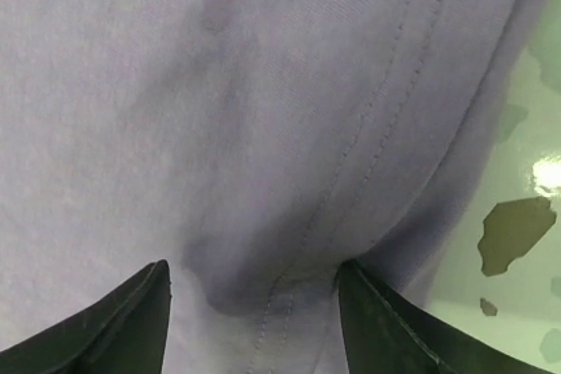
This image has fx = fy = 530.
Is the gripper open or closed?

It is open.

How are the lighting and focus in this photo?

The image is a bit soft, with shadows in the folds of the cloth and a bright glare on the shiny surface at the right.

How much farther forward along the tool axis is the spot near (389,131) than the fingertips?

1.1 cm

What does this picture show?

Two dark gripper fingers are over a greyish-purple piece of fabric with stitched lines, lying on a shiny pale green surface with brown and green patches.

